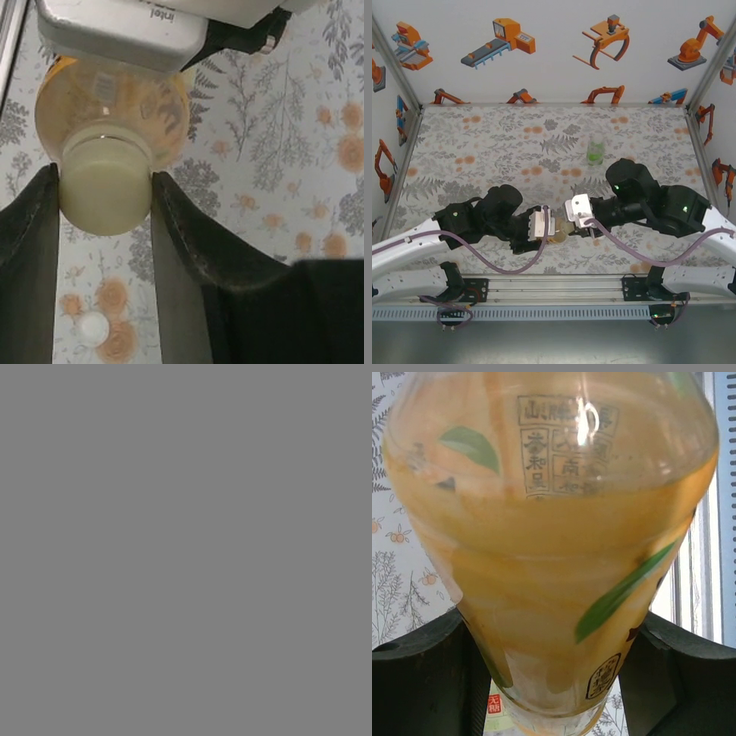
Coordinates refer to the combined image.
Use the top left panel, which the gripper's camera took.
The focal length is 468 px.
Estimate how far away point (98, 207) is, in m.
0.149
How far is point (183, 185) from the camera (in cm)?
46.5
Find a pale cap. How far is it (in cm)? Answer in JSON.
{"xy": [103, 182], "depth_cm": 14.5}
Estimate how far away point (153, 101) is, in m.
0.176
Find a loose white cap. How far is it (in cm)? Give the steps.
Position in the image: (92, 326)
Edge pixels: (85, 312), (102, 344)
Size in the image = sqrt((102 - 85)^2 + (344 - 312)^2) = 36 px
Actual size: about 3.3 cm
Depth = focal length * actual size / size in the image = 468 * 3.3 / 36 = 42.9 cm
